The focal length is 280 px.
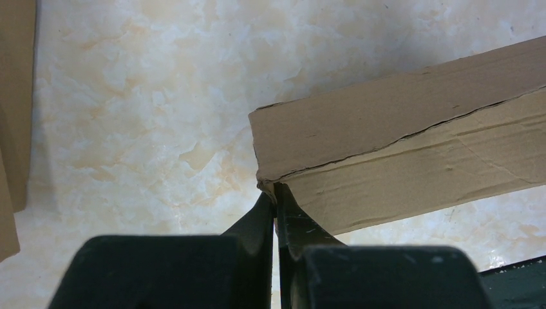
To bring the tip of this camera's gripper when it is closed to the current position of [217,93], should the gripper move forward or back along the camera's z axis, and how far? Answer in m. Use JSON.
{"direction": "forward", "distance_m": 0.169}

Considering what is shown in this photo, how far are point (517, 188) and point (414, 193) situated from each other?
0.199ft

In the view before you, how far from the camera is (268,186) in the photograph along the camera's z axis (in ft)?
0.431

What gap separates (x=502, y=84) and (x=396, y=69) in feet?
0.610

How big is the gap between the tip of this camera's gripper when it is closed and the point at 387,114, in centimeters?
7.2

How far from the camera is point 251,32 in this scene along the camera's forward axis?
0.311m

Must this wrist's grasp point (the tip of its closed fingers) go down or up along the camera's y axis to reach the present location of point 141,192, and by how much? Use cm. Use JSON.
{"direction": "down", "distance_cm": 2.6}

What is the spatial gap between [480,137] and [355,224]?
0.280ft

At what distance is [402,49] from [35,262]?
0.508m

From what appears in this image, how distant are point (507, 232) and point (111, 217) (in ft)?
1.662

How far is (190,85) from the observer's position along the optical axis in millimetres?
315

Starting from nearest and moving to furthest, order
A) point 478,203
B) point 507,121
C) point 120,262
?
point 120,262, point 507,121, point 478,203

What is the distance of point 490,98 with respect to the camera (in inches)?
5.83

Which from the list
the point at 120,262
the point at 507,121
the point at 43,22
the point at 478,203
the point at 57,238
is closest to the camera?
the point at 120,262

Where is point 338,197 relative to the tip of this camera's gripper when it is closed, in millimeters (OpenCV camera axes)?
(35, 5, 8)

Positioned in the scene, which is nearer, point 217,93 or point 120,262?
point 120,262

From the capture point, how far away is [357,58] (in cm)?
32.3

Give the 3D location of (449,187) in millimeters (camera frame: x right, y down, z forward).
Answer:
(99, 19, 159)

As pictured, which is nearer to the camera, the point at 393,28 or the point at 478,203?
the point at 393,28

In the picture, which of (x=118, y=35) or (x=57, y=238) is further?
(x=57, y=238)

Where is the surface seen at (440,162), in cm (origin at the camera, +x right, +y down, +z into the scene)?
(9.3, 0.5, 15.7)

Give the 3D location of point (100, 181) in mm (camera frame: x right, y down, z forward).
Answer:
(-208, 31, 324)

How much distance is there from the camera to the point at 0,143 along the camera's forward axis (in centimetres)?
27.6

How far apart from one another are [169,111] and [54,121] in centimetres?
12.9

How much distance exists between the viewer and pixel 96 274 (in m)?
0.031

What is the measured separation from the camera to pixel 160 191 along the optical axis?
33.0cm

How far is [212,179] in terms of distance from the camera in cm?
33.2
